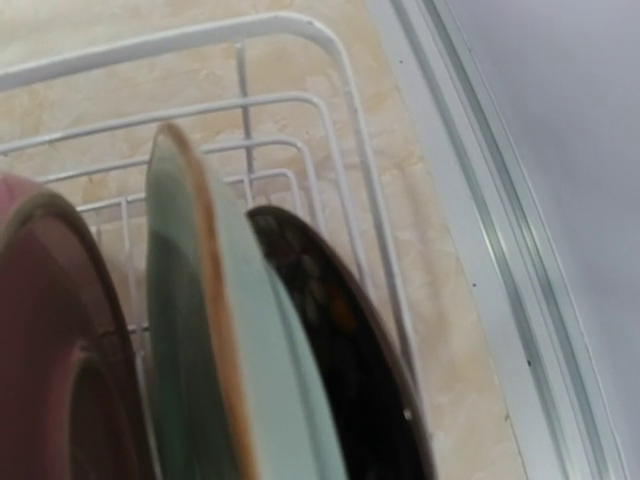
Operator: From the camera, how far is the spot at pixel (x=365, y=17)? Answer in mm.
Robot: Around 293 mm.
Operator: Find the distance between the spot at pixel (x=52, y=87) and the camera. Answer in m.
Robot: It's about 0.271 m away.
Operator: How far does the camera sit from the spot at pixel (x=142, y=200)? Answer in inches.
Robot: About 10.2 in from the camera.
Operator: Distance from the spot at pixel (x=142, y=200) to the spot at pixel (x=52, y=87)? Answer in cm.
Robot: Roughly 9.4 cm.
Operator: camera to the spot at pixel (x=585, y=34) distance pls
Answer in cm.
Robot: Maybe 21.8 cm.
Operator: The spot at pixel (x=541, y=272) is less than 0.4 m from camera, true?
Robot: yes
